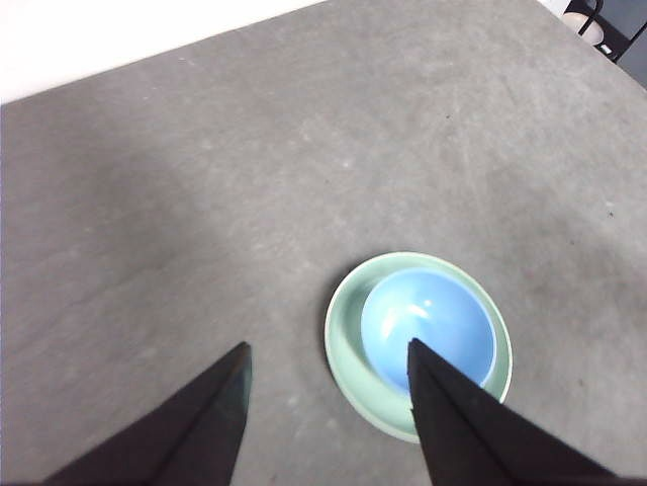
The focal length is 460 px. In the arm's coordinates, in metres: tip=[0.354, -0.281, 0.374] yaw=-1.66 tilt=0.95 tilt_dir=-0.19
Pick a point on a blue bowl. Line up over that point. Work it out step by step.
Blue bowl: pixel (423, 304)
Going straight down, the gripper lands: below the image
Offset right in the image ~ 0.147 m
Offset up in the image ~ 0.180 m
Image right, in the arm's axes = (cos(yaw), sin(yaw)) = (cos(-1.66), sin(-1.66)) = (-0.089, -0.996)
Image up, in the arm's axes = (-sin(yaw), cos(yaw)) = (0.996, -0.089)
Move = offset right * image right + offset up * image up = 0.147 * (-0.089, -0.996) + 0.180 * (0.996, -0.089) = (0.166, -0.162) m
Goal = tip + move = (0.354, -0.281) + (0.166, -0.162) = (0.520, -0.443) m
Length of the move = sqrt(0.166**2 + (-0.162)**2) = 0.232 m
Lined up already (within 0.02 m)? 0.232 >= 0.02, so no
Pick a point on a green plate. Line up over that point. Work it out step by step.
Green plate: pixel (378, 402)
Going straight down, the gripper lands: below the image
Offset right in the image ~ 0.094 m
Offset up in the image ~ 0.077 m
Image right, in the arm's axes = (cos(yaw), sin(yaw)) = (cos(-1.66), sin(-1.66)) = (-0.089, -0.996)
Image up, in the arm's axes = (-sin(yaw), cos(yaw)) = (0.996, -0.089)
Move = offset right * image right + offset up * image up = 0.094 * (-0.089, -0.996) + 0.077 * (0.996, -0.089) = (0.068, -0.100) m
Goal = tip + move = (0.354, -0.281) + (0.068, -0.100) = (0.422, -0.381) m
Length of the move = sqrt(0.068**2 + (-0.100)**2) = 0.121 m
Lined up already (within 0.02 m)? 0.121 >= 0.02, so no
